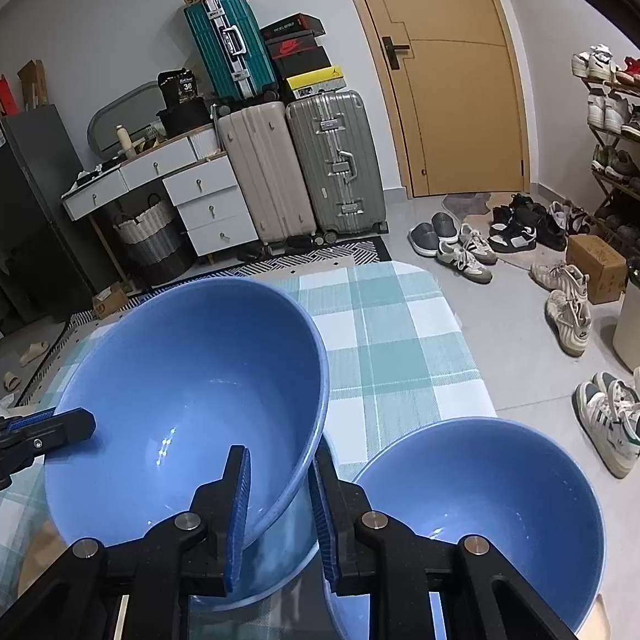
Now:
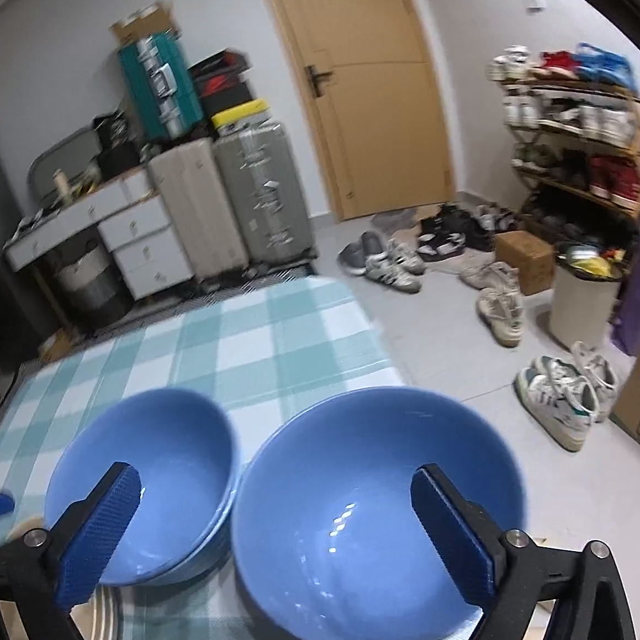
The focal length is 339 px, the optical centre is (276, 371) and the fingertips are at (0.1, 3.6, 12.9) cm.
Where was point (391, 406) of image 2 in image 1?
[494, 443]
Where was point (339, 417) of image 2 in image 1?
[443, 444]
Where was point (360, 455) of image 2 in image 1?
[458, 482]
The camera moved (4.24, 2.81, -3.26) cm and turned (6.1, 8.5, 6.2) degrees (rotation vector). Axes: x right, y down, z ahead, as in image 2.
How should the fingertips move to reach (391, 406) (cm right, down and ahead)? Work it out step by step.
In image 1: (494, 443)
Lens distortion: too large to triangulate
Estimated depth: about 25.1 cm
Right of the camera: about 8.9 cm
Down from the camera: about 2.7 cm
Offset = (right, down, depth) - fingertips = (8.9, 2.7, 25.1) - (0.1, 3.6, 12.9) = (8.8, -0.9, 12.2) cm
Between the fingers? no
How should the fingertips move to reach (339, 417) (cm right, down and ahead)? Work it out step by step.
In image 1: (443, 444)
Lens distortion: too large to triangulate
Estimated depth: about 25.6 cm
Right of the camera = (x - centre x) * depth / focal length = (339 - 276) * 25.6 / 339 = 4.8 cm
Down from the camera = (y - centre y) * depth / focal length = (417 - 371) * 25.6 / 339 = 3.5 cm
Offset = (right, down, depth) - fingertips = (4.8, 3.5, 25.6) - (0.1, 3.6, 12.9) = (4.7, -0.1, 12.7) cm
Between the fingers? no
